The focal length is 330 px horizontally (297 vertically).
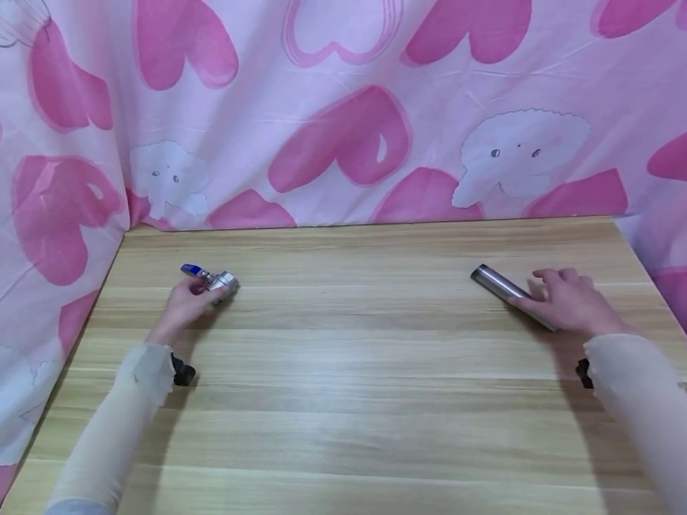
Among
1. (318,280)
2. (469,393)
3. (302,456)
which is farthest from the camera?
(318,280)

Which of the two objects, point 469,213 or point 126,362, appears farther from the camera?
point 469,213

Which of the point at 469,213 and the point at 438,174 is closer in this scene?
the point at 438,174

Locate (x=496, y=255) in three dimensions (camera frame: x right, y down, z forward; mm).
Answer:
(273, -4, 649)

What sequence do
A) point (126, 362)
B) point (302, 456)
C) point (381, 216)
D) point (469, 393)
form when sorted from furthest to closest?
1. point (381, 216)
2. point (469, 393)
3. point (302, 456)
4. point (126, 362)

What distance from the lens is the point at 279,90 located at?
457 millimetres

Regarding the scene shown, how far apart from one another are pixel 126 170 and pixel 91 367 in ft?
1.267

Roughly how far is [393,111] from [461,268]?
1.053ft

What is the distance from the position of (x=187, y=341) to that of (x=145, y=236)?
0.291 meters

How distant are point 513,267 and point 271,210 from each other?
45.4cm

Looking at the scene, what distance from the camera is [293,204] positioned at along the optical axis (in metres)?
0.641

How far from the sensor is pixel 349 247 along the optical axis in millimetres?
665

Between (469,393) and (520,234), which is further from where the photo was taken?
(520,234)

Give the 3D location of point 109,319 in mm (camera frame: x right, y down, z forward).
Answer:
(-426, 125, 556)

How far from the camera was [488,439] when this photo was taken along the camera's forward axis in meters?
0.482

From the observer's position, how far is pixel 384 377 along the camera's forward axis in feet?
1.733

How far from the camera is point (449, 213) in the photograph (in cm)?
67.7

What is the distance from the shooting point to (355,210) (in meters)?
0.670

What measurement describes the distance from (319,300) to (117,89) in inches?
19.04

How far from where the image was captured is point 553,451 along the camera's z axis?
48.0 centimetres

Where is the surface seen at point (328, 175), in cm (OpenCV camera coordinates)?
(-2.8, -16.5, 60.4)

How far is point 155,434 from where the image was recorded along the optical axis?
463 millimetres

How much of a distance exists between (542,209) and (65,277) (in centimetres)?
87.1
